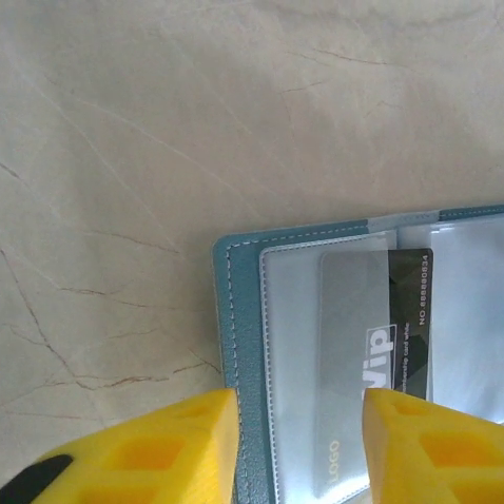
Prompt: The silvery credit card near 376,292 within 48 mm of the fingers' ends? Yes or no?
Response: no

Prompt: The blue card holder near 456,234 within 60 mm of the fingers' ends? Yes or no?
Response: no

